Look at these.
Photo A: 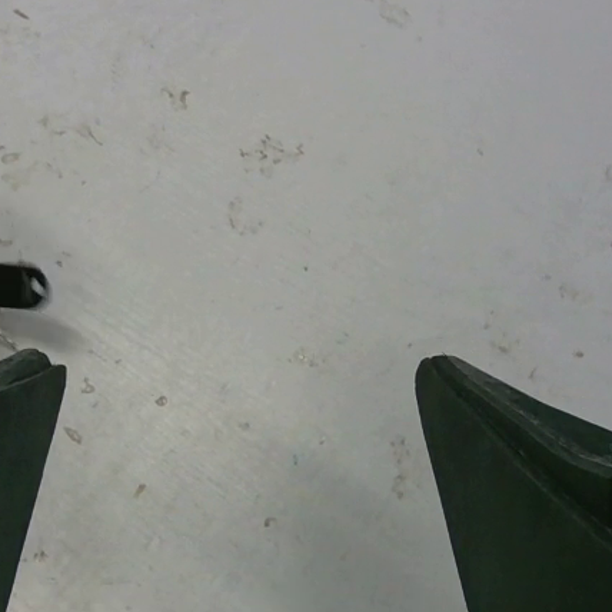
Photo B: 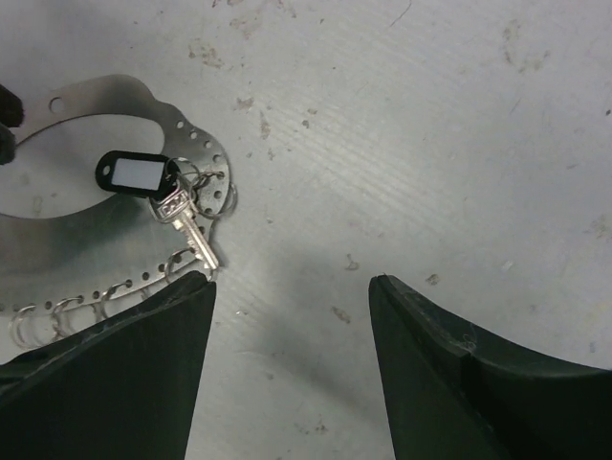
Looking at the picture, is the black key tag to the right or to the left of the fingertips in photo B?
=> left
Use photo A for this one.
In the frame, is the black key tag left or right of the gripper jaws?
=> left
